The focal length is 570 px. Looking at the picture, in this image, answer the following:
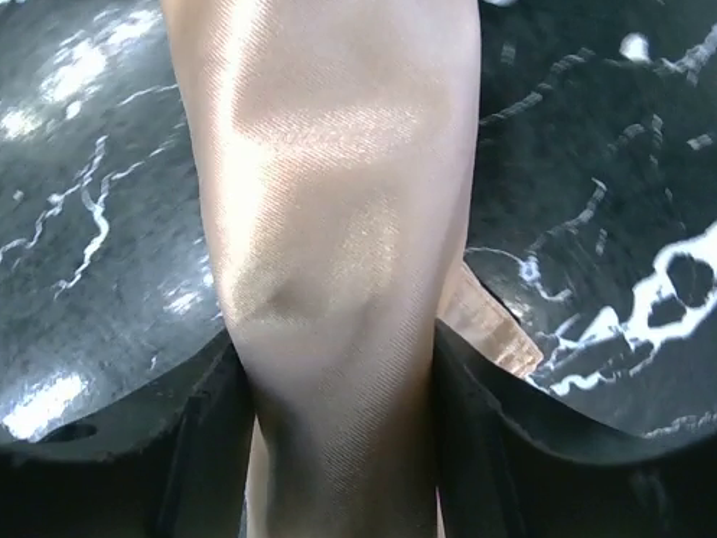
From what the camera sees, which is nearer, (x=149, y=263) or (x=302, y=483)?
(x=302, y=483)

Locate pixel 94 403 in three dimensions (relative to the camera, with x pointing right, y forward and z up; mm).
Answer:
(-76, 160, -38)

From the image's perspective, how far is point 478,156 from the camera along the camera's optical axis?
13.8cm

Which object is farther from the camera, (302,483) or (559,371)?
(559,371)

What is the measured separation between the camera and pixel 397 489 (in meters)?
0.124

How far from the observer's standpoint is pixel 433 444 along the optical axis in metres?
0.129

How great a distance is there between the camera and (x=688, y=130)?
0.449ft

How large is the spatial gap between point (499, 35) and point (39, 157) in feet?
0.375

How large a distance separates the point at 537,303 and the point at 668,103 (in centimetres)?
5.8

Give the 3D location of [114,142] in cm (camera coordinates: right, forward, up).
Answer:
(-5.9, 13.5, 3.1)

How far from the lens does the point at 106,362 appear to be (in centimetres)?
15.6

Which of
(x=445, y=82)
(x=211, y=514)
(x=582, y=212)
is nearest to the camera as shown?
(x=211, y=514)

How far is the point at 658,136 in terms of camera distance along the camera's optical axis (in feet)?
0.450

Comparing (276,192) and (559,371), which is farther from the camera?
(559,371)

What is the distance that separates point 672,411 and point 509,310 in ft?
0.196

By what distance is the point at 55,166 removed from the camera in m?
0.137

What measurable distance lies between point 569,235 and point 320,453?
82 millimetres

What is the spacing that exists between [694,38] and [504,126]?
0.154 ft

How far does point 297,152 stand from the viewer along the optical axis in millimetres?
108

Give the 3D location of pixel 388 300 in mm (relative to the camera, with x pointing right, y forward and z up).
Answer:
(6, 115, -6)

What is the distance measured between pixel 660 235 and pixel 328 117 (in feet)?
0.309

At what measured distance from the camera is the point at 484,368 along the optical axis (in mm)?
106

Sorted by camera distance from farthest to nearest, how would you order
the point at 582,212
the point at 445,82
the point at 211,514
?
the point at 582,212 > the point at 445,82 > the point at 211,514
